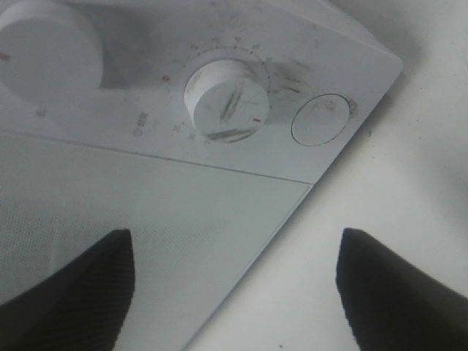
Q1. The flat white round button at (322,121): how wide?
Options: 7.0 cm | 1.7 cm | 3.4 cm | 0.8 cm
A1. 3.4 cm

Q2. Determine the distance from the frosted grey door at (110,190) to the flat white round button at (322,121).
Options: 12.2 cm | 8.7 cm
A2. 12.2 cm

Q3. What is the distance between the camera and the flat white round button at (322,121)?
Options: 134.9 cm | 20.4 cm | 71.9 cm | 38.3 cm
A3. 20.4 cm

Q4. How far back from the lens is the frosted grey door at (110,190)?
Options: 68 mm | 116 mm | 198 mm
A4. 198 mm

